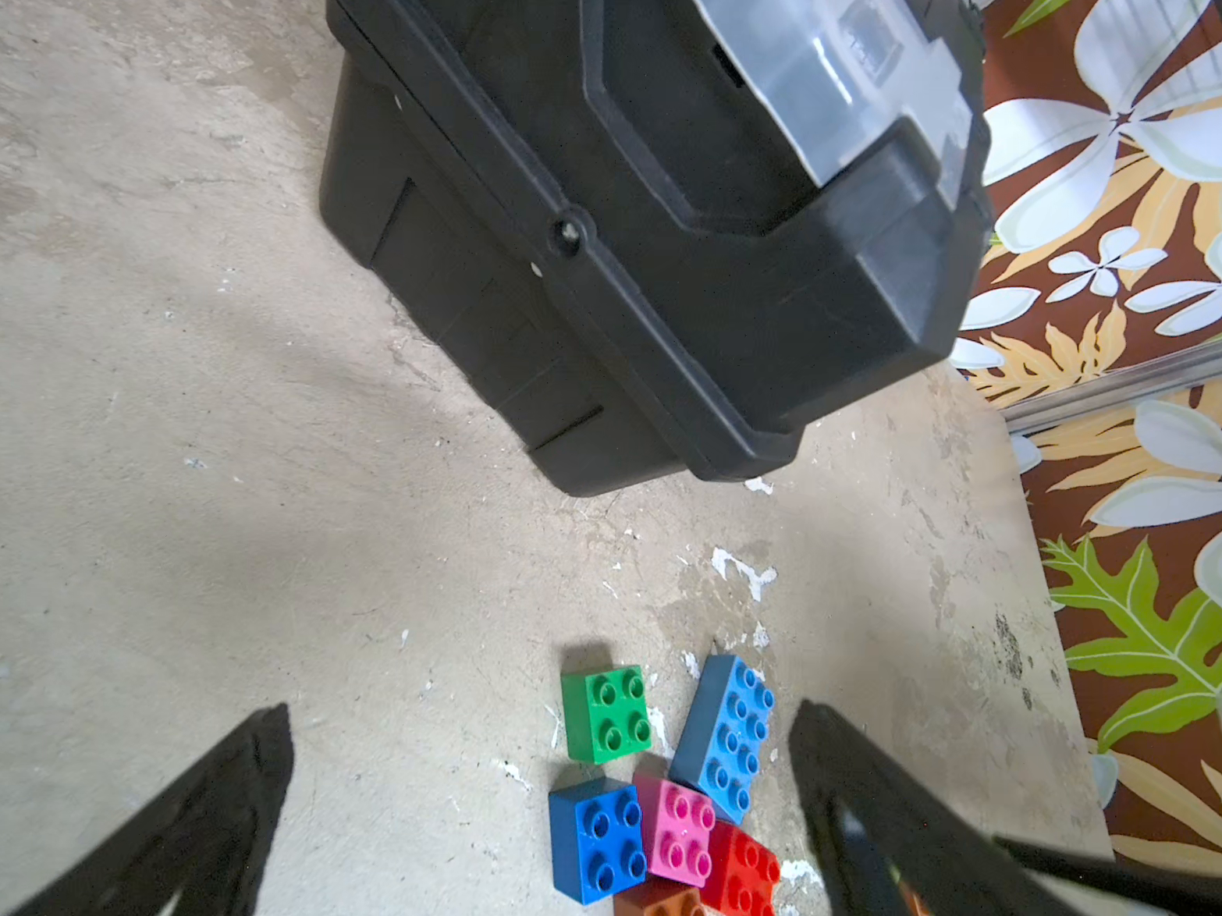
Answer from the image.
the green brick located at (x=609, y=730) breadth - 0.036m
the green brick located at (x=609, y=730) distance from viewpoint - 0.215m
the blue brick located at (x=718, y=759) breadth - 0.040m
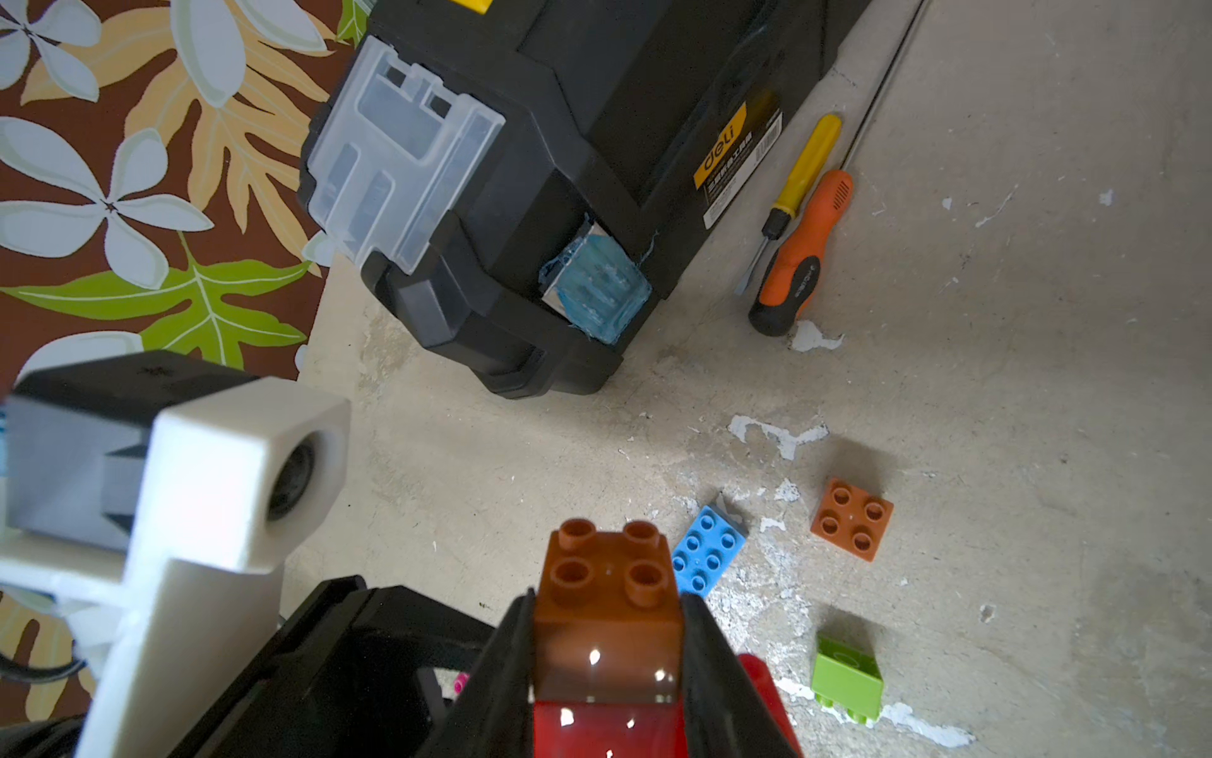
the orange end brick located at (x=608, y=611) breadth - 0.030m
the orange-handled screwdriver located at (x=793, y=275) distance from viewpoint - 0.269m
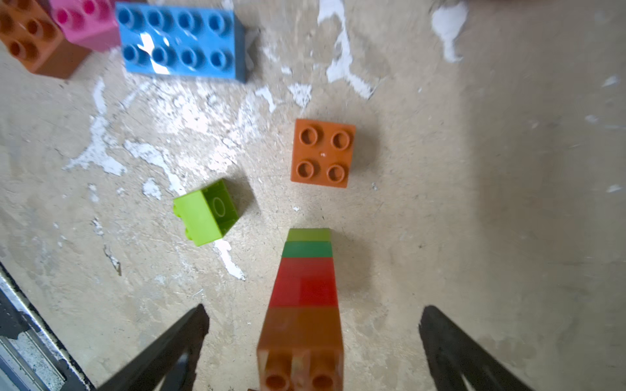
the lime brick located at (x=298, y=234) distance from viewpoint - 0.160m
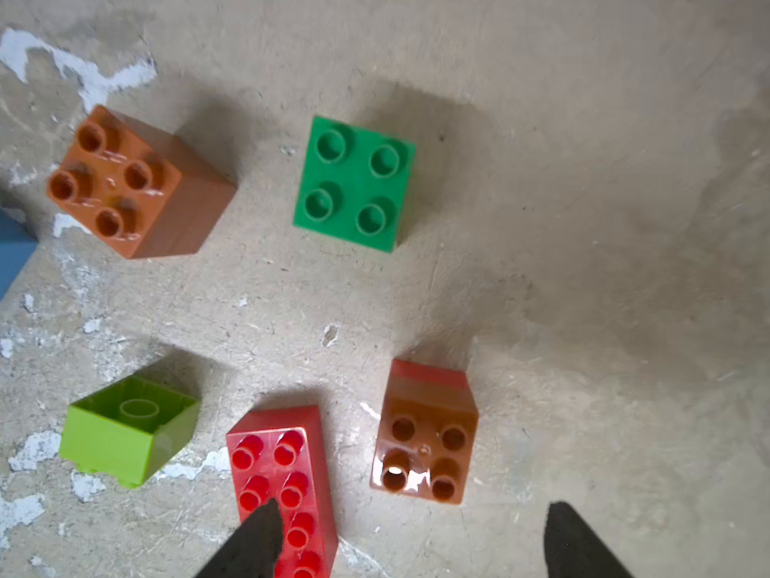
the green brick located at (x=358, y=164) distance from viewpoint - 0.120m
